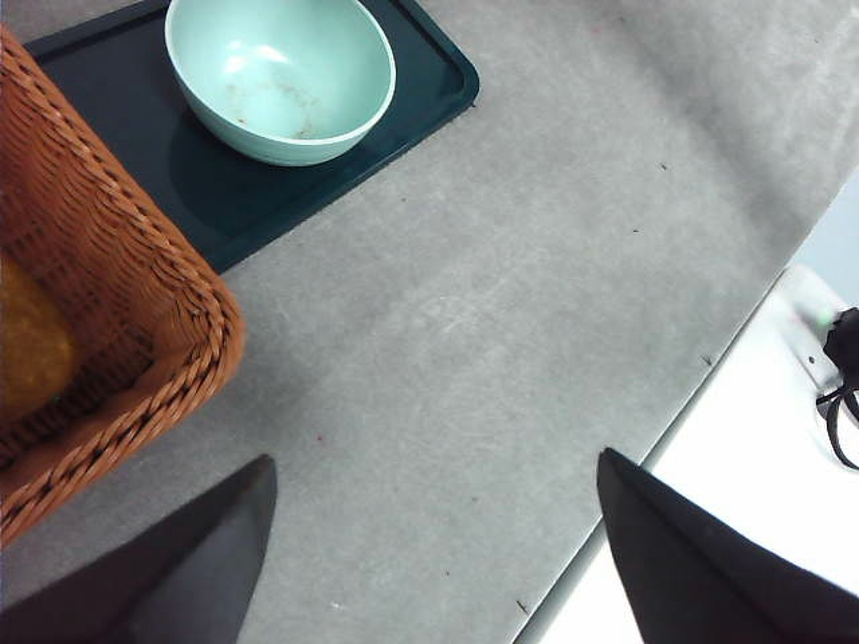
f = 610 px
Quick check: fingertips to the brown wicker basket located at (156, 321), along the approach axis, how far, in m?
about 0.164 meters
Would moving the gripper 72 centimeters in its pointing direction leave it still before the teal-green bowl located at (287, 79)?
nope
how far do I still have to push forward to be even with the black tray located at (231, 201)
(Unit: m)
about 0.245 meters
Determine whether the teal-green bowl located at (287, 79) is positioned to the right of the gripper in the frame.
nope
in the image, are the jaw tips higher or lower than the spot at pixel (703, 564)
higher
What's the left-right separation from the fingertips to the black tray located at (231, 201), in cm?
12.0 centimeters to the left
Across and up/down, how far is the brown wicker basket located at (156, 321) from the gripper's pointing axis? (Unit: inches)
5.3 inches to the left, 1.1 inches down
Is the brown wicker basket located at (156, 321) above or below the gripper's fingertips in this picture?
above
